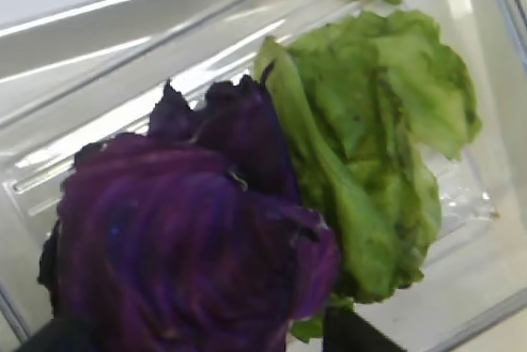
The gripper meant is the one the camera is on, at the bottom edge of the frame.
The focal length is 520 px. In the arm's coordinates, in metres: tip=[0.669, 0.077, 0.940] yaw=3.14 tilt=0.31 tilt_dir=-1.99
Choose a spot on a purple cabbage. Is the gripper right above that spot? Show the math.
Purple cabbage: at (182, 284)
Going straight down, the gripper lands at: (184, 297)
Offset right in the picture: about 0.000 m
Offset up in the picture: about 0.004 m
Picture right, in the arm's axes = (cos(yaw), sin(yaw)) = (cos(3.14), sin(3.14)) = (-1.000, 0.002)
Picture up, in the arm's axes = (-sin(yaw), cos(yaw)) = (-0.002, -1.000)
Move = offset right * picture right + offset up * picture up = 0.000 * (-1.000, 0.002) + 0.004 * (-0.002, -1.000) = (0.000, -0.004) m
Goal = tip + move = (0.669, 0.077) + (0.000, -0.004) = (0.669, 0.073) m
Length of the move = sqrt(0.000^2 + (-0.004)^2) = 0.004 m
Lined up (within 0.02 m)? 0.004 < 0.02, so yes
